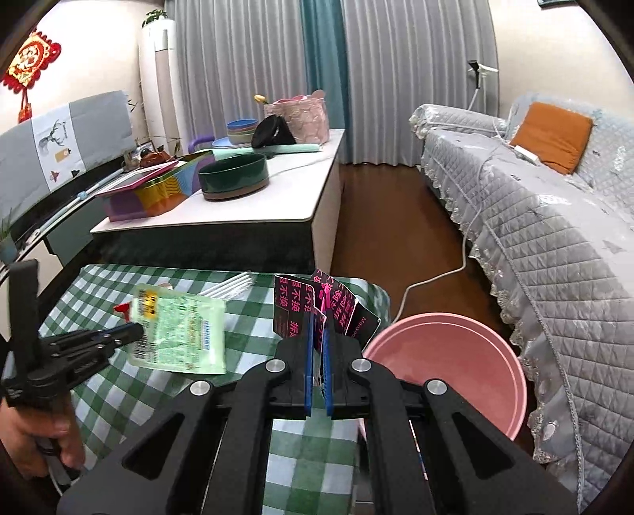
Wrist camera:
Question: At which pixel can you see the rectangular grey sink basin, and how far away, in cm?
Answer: I can't tell, because I don't see any rectangular grey sink basin.

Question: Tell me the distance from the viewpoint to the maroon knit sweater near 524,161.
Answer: I don't see any maroon knit sweater in this image.

